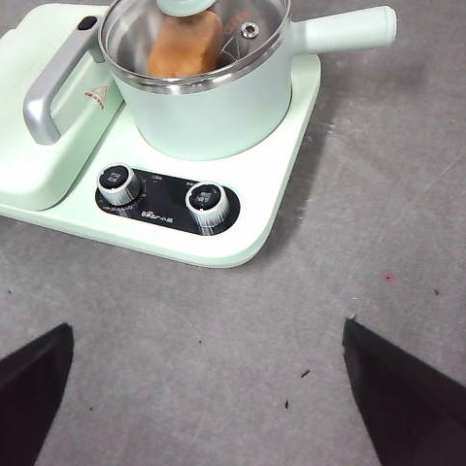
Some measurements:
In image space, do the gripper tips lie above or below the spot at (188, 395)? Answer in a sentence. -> In the image, the gripper tips are above the spot at (188, 395).
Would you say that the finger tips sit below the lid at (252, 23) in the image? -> Yes.
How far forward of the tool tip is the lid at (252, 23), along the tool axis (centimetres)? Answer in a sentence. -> Looking down the gripper's axis, the fingertips are behind the lid at (252, 23) by 25.6 cm.
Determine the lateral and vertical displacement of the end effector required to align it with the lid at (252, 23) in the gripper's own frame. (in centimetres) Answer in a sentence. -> For the TCP to aim directly at the lid at (252, 23), the required in-plane correction is 3.3 cm right and 9.8 cm up.
